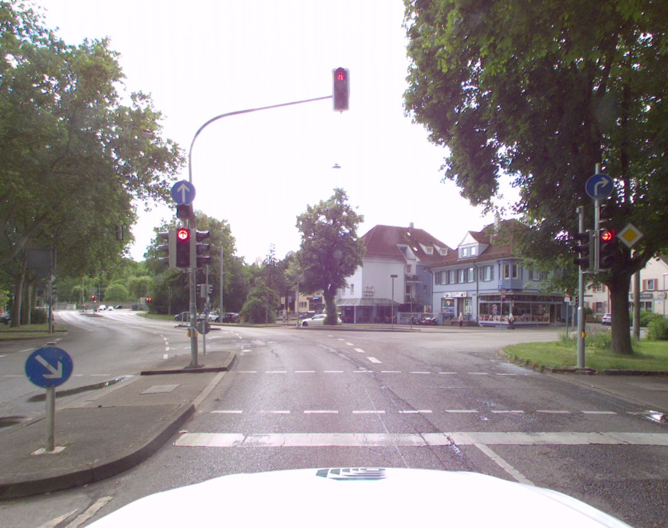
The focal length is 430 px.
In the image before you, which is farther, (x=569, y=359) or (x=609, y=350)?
(x=609, y=350)

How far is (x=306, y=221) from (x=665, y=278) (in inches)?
1718

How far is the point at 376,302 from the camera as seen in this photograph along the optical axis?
57.1 metres

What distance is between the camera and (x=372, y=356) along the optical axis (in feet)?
44.4

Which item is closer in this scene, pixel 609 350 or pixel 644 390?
pixel 644 390

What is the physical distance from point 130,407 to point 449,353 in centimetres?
1147

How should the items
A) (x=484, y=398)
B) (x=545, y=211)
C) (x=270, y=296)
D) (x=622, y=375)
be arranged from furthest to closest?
(x=270, y=296) > (x=545, y=211) > (x=622, y=375) > (x=484, y=398)

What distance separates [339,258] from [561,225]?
2375cm

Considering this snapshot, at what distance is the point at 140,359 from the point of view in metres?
13.4

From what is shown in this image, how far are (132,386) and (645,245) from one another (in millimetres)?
14413

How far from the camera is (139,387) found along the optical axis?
8.36 meters

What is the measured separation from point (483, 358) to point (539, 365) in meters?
3.10

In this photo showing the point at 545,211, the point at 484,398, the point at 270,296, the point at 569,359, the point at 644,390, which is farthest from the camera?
the point at 270,296

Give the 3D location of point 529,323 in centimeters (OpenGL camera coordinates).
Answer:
(2014, -606, -4291)

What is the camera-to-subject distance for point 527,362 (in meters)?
11.6

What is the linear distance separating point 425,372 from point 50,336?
23616mm

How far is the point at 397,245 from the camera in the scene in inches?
2422

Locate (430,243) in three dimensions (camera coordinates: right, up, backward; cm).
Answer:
(1476, 301, -6513)

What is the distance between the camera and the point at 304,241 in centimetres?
3926

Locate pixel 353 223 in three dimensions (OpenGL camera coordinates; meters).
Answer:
(1.62, 3.19, -35.31)

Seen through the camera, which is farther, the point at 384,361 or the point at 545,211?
the point at 545,211

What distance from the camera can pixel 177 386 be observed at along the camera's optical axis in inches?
318

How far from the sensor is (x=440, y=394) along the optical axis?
24.2 feet
